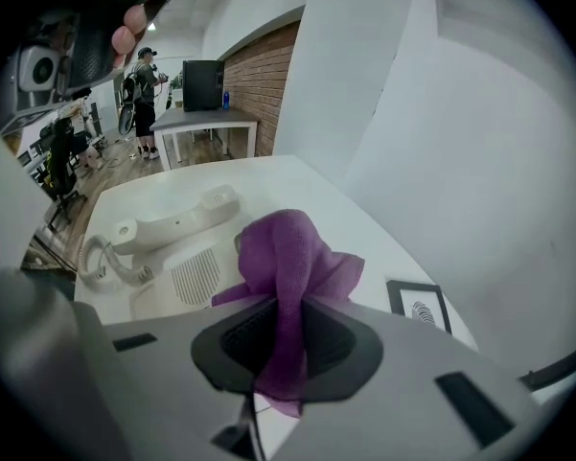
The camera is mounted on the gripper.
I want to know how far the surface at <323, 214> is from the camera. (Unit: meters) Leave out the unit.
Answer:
0.301
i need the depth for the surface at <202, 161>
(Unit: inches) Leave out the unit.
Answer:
69.6
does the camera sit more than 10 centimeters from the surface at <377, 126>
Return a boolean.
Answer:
true
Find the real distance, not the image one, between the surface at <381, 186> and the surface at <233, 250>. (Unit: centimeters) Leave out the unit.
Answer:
33.0
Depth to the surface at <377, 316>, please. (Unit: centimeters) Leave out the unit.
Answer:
6.4
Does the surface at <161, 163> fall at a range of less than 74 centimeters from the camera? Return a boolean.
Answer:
false
